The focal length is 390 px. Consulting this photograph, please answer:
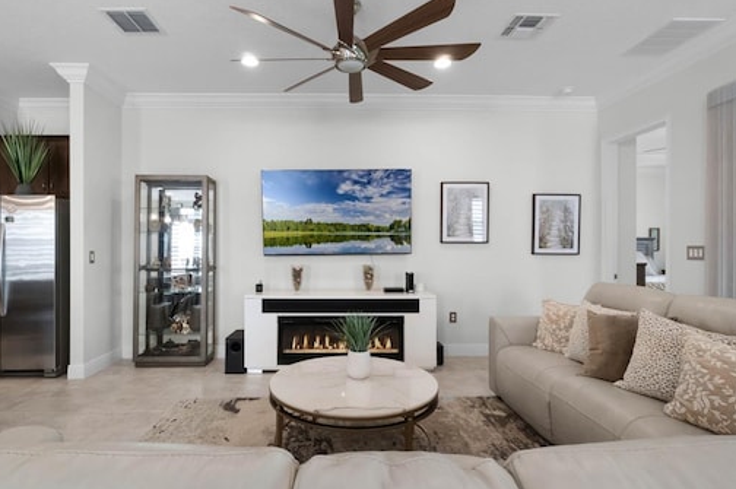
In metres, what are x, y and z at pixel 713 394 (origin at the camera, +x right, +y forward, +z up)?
(1.45, 1.72, -0.63)

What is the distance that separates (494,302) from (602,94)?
2.51 meters

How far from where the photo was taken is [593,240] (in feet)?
14.8

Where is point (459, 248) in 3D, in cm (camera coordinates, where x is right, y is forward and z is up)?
(100, 441, -5)

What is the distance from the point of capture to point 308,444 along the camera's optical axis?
2.33m

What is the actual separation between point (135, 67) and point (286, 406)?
3.32 meters

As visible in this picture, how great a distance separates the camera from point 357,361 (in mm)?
2378

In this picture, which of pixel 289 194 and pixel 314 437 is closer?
pixel 314 437

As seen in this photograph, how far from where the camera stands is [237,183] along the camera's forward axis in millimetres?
4197

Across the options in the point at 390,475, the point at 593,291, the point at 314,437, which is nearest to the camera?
the point at 390,475

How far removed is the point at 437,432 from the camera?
2.56 meters

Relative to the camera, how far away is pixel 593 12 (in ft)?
9.05

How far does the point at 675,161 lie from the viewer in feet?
11.5

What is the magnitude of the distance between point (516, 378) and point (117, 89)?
4.51 m

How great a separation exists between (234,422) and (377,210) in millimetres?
2491

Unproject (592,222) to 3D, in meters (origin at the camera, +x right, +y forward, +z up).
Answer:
(2.50, 4.52, 0.25)

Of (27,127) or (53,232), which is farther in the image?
(27,127)

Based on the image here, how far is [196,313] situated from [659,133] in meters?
6.51

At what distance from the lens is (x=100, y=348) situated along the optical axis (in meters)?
3.68

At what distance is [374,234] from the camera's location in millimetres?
4265

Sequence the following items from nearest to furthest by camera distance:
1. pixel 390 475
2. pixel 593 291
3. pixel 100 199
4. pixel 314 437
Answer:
1. pixel 390 475
2. pixel 314 437
3. pixel 593 291
4. pixel 100 199

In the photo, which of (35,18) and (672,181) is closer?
(35,18)

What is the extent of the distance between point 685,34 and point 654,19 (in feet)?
1.40
